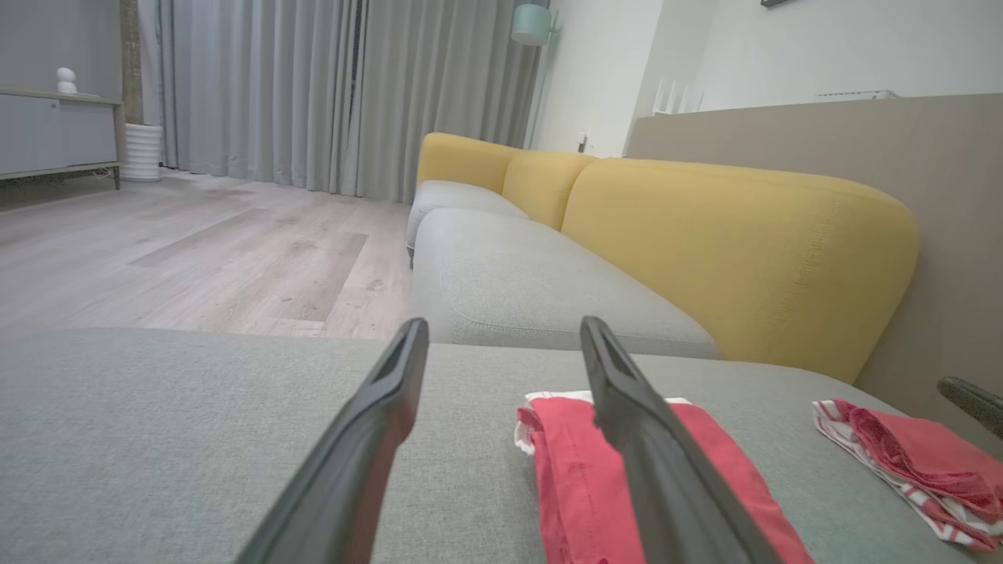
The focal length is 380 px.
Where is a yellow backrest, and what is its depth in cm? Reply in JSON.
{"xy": [778, 251], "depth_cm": 70.7}
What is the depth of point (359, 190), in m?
3.397
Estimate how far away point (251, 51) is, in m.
2.883
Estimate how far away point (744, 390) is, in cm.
45.1
